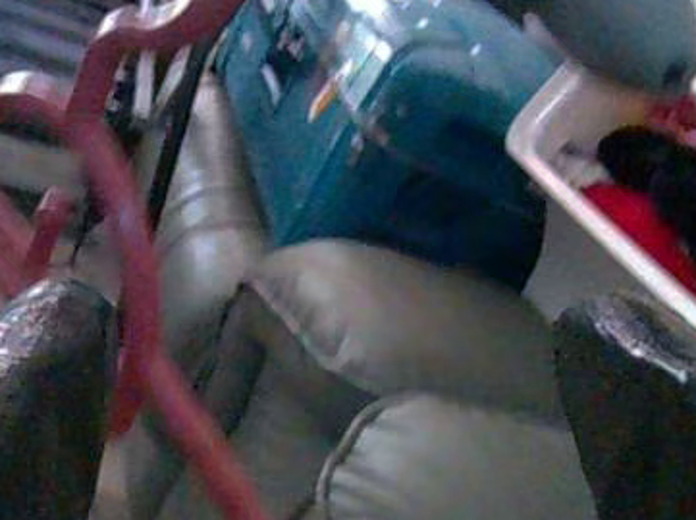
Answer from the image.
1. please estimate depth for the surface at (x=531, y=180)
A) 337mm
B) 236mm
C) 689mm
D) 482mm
C) 689mm
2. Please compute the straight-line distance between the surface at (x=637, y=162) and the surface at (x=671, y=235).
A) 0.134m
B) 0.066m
B) 0.066m
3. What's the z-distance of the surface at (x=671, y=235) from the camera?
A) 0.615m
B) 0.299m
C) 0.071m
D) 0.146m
A) 0.615m
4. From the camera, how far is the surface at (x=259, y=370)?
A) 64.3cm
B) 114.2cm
A) 64.3cm
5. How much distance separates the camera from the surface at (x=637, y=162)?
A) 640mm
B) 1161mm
A) 640mm
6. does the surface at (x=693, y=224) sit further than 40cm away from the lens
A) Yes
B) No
A) Yes
